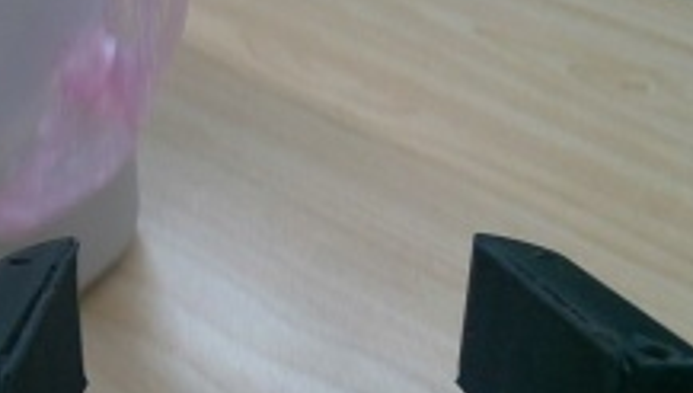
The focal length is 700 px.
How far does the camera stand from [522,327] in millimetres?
91

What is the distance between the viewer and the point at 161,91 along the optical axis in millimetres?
248

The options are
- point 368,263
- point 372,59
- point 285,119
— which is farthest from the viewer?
point 372,59

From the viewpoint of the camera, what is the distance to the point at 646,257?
0.734 feet

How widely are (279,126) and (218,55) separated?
4.5 cm

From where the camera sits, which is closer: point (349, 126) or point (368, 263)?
point (368, 263)

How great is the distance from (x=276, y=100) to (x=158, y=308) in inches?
3.82

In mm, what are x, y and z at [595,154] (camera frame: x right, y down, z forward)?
(81, -13, 253)

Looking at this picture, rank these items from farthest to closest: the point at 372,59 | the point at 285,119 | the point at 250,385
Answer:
the point at 372,59 → the point at 285,119 → the point at 250,385

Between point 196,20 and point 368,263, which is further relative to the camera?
point 196,20

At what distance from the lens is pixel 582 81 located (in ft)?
0.922

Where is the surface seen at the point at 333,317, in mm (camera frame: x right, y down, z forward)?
(-4, 33, 191)

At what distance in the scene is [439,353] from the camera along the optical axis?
0.189m

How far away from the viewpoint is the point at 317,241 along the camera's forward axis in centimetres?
21.0

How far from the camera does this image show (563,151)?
9.93 inches

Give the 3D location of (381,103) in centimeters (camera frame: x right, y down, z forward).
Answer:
(1.1, -3.3, 25.8)

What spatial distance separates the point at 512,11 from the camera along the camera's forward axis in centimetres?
31.0

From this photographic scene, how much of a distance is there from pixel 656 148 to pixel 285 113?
0.126 meters

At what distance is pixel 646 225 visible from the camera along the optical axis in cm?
23.3

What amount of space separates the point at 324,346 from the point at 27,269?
111 mm

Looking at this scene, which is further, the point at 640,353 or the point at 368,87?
the point at 368,87

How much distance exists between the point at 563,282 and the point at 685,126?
204 mm

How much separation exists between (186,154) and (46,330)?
0.508ft
